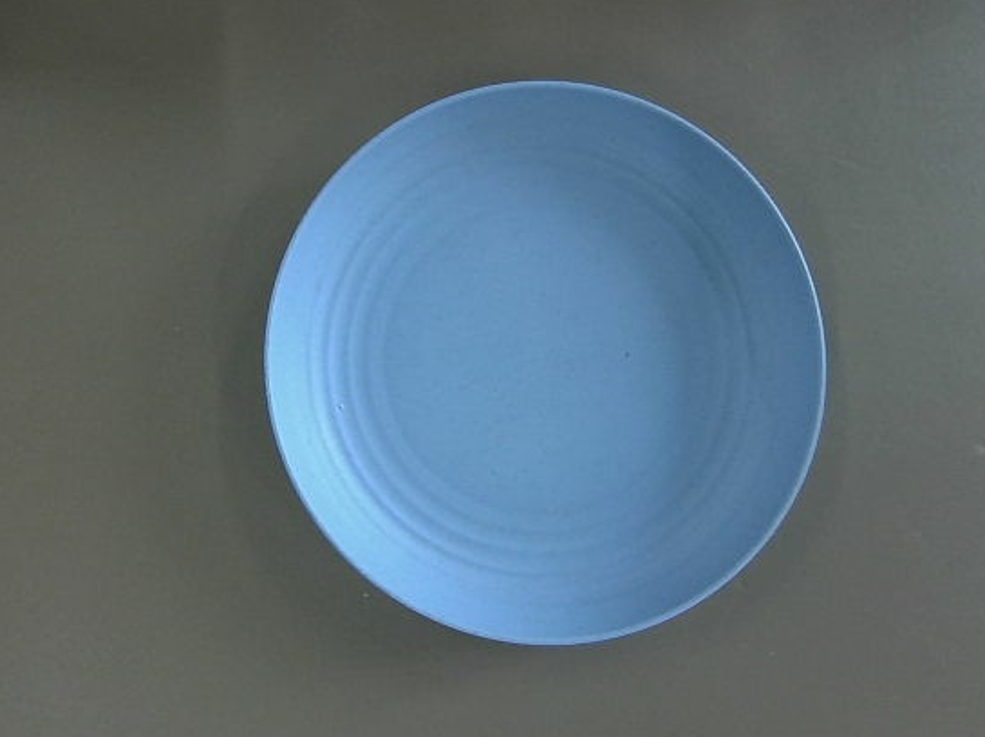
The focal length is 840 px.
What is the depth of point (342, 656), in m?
0.353
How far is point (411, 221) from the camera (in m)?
0.361
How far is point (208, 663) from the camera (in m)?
0.351
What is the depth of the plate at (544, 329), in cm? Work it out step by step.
True size ≈ 22.7 cm
Opposite edges: (517, 84), (573, 641)
Size in the image = √((573 − 517)² + (641 − 84)²) = 560 px
Depth = focal length × true size / size in the image = 840 × 22.7 / 560 = 34.0 cm
